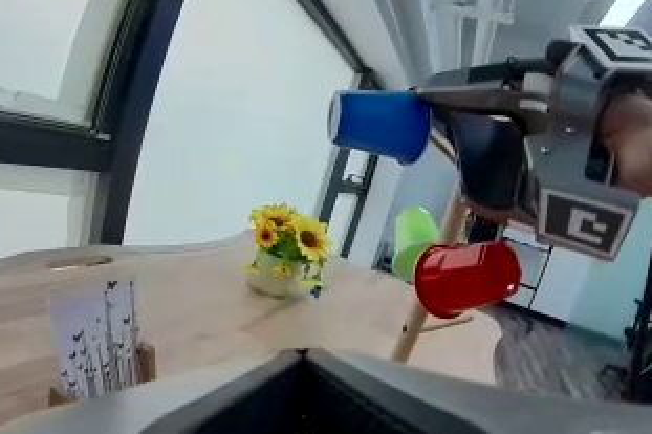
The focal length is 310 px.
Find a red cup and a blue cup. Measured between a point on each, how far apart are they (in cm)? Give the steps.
Red cup: pixel (466, 277), depth ≈ 24.3 cm
Blue cup: pixel (380, 124), depth ≈ 26.2 cm
Difference in the image plane ≈ 14.8 cm
Depth difference = 26.2 − 24.3 = 1.9 cm
Total distance = √(difference in the image plane² + depth difference²) = √(14.8² + 1.9²) = 14.9 cm
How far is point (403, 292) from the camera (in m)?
0.807
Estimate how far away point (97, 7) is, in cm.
67.3
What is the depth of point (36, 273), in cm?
39.5
